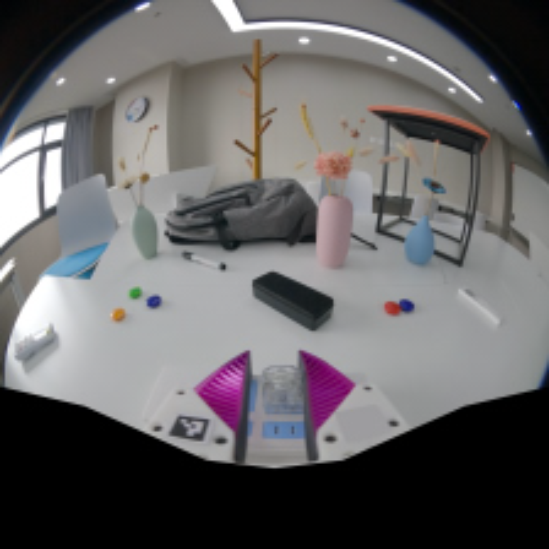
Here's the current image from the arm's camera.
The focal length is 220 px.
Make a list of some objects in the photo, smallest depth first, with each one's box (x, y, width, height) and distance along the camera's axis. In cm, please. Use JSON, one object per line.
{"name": "small colored candy", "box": [385, 301, 14, 15], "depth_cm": 31.8}
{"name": "small colored candy", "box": [399, 299, 15, 12], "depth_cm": 32.0}
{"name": "small colored candy", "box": [147, 294, 15, 15], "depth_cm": 33.8}
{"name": "pink vase", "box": [316, 196, 37, 71], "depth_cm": 41.5}
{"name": "blue vase", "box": [404, 216, 30, 49], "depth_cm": 45.4}
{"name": "green vase", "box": [132, 206, 25, 54], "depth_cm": 47.3}
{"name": "gray backpack", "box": [164, 179, 152, 71], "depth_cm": 54.1}
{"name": "white chair", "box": [108, 167, 108, 56], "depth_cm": 132.7}
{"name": "white chair", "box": [346, 169, 27, 44], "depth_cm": 137.5}
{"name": "white chair", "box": [301, 179, 20, 27], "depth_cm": 175.2}
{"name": "white chair", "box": [409, 194, 30, 24], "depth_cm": 179.7}

